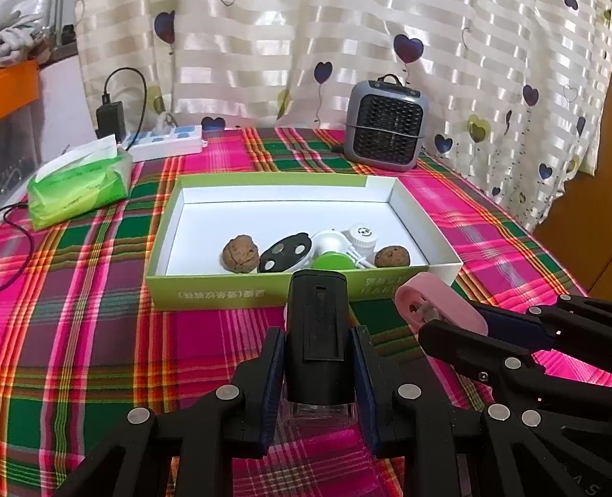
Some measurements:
<question>What's the depth to the white cap at pixel (361, 236)?</question>
<answer>25.9 centimetres</answer>
<question>What's the depth to the grey mini heater at pixel (384, 127)?</question>
<answer>39.6 centimetres</answer>
<question>What's the depth to the green tissue pack at pixel (80, 185)?</question>
<answer>26.4 centimetres</answer>
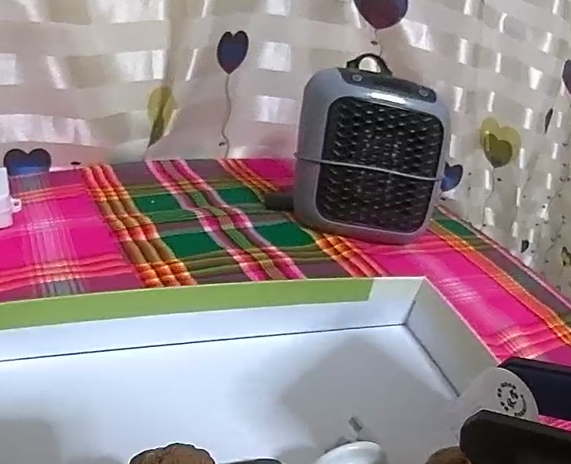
<question>What's the depth to the grey fan heater at pixel (372, 164)?</question>
<answer>36.7 centimetres</answer>
<question>What's the depth to the surface at (305, 36)?</question>
<answer>49.9 centimetres</answer>
<question>What's the depth to the surface at (87, 300)?</question>
<answer>20.5 centimetres</answer>
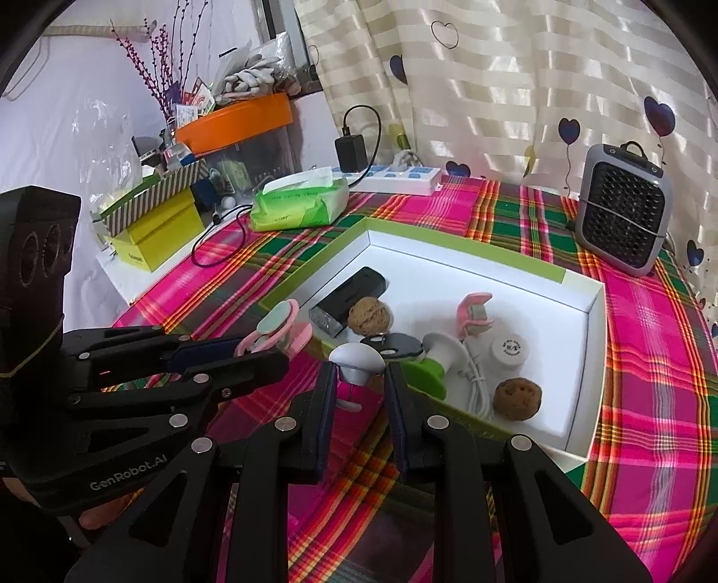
<question>What's the depth to the orange lid at pixel (234, 119)?</question>
<answer>39.3 centimetres</answer>
<question>What's the depth to the white mushroom-shaped knob at pixel (357, 357)?</question>
<answer>11.6 centimetres</answer>
<question>What's the depth to the surface at (356, 158)?</question>
<answer>43.4 centimetres</answer>
